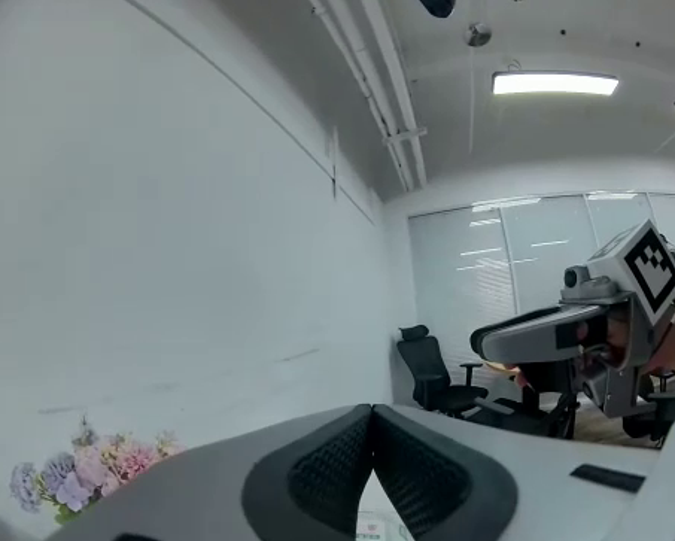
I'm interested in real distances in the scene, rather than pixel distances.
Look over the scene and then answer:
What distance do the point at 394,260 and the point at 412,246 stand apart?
0.928 feet

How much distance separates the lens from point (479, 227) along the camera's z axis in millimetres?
2263

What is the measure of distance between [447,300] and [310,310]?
188.3cm

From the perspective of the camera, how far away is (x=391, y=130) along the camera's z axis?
5.773ft

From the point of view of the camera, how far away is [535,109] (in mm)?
1835

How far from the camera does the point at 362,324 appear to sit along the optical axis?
1502mm

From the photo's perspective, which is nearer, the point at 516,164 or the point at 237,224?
the point at 237,224

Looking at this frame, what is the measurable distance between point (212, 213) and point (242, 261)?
0.17 metres

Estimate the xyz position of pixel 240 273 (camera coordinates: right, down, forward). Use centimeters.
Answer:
(-30.7, 0.6, 70.2)

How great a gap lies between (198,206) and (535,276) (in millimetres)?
2818

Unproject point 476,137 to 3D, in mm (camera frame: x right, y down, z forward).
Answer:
(1676, -1740, 2332)

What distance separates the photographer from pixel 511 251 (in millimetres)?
2033

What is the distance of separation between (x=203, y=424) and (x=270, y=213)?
2.388 feet

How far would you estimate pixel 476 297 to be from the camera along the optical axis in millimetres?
2169

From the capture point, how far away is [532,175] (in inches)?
77.99

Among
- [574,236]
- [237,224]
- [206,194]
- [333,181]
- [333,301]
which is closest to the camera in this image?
[206,194]

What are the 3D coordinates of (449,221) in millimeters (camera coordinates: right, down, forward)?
(1297, -608, 2434)

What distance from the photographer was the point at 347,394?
113.7 centimetres

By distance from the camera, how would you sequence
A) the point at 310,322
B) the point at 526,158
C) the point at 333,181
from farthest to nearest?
the point at 526,158 → the point at 333,181 → the point at 310,322

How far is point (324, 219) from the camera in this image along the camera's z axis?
49.78 inches

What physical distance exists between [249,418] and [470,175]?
3017 mm

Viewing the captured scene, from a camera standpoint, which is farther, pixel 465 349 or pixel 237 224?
pixel 465 349

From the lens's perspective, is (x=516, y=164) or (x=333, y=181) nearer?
(x=333, y=181)
